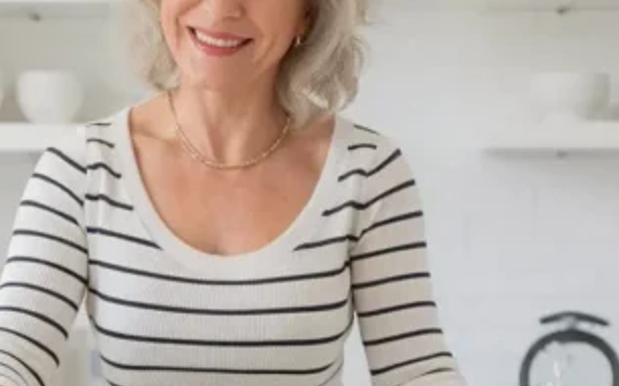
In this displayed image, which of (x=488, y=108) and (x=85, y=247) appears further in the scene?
(x=488, y=108)

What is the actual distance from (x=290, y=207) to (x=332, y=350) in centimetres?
18

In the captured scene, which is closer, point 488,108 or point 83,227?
point 83,227

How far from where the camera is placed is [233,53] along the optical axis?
2.14 m

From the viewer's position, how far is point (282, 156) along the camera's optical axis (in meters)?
2.27

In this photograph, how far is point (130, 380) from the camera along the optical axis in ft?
7.22

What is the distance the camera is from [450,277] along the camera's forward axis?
13.4 ft

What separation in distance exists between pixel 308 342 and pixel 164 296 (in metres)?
0.18

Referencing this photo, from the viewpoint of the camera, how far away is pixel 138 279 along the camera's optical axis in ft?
7.08

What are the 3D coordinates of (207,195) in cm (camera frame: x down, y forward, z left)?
(0, 223, 12)

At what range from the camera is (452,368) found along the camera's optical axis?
7.05ft

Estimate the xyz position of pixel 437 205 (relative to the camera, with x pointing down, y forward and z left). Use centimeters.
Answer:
(3, 410, -28)

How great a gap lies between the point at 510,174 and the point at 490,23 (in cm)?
34

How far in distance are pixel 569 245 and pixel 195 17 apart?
2.14 metres

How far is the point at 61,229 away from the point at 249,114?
0.29 meters

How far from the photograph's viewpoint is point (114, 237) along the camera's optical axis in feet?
7.12

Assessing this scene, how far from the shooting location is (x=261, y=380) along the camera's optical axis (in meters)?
2.21

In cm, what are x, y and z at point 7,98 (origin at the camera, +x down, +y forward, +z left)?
(-22, 410, 68)

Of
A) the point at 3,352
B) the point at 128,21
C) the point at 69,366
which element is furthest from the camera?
the point at 69,366

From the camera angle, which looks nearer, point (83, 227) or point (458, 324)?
point (83, 227)

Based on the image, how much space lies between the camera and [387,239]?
2206mm

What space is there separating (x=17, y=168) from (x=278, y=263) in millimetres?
2047

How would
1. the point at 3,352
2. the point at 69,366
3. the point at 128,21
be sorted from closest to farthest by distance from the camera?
the point at 3,352 < the point at 128,21 < the point at 69,366
